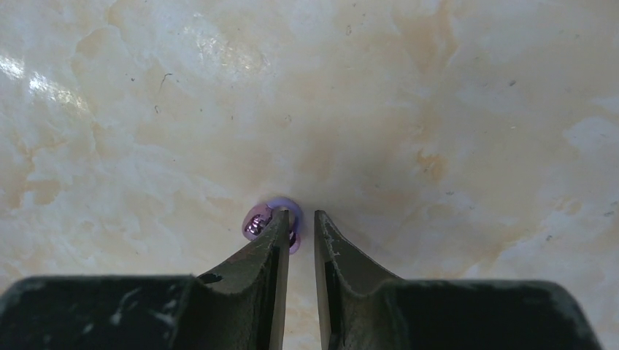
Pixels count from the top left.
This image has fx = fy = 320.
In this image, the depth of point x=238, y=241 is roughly 0.171 m.
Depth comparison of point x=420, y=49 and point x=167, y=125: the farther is point x=167, y=125.
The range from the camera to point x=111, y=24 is 0.130 m.
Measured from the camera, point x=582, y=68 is 0.105 m away.
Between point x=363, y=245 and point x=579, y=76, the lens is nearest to point x=579, y=76.
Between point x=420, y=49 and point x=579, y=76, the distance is 0.054 m.
